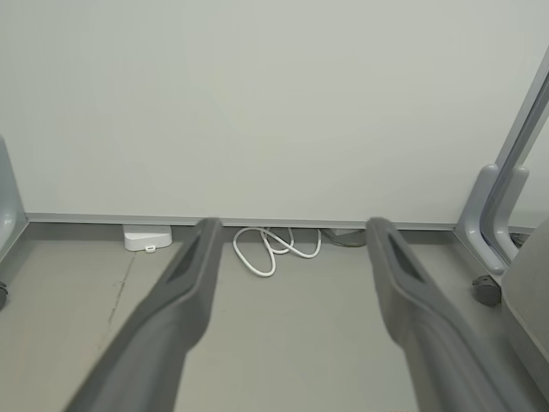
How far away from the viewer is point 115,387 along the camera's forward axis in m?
0.063

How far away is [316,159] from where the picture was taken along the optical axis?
2.467ft

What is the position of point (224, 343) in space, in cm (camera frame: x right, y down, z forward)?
(-8.2, 23.2, 65.3)

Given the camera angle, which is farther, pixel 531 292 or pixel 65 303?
pixel 65 303

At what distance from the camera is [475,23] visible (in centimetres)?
62.7

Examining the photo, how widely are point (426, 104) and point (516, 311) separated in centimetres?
39.9

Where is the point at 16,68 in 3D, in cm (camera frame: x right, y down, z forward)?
(-39.9, -21.4, 61.7)

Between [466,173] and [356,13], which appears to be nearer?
[356,13]

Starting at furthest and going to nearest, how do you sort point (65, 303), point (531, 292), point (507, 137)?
point (507, 137)
point (65, 303)
point (531, 292)

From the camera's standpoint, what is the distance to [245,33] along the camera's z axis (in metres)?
0.611

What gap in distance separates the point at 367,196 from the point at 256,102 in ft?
1.031

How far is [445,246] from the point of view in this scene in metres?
0.934

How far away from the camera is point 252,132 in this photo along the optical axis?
0.709 metres

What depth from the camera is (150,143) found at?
70.5 cm

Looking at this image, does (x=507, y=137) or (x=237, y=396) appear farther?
(x=507, y=137)

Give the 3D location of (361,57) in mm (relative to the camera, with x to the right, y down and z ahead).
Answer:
(152, -257, 645)

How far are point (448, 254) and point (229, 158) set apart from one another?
0.582m

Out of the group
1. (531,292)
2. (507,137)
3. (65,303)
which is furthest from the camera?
(507,137)

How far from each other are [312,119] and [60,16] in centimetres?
42.5

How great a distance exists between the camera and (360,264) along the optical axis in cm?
85.0

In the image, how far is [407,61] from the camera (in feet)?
2.151

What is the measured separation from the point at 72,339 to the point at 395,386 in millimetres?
527

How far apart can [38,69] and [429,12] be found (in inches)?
25.08
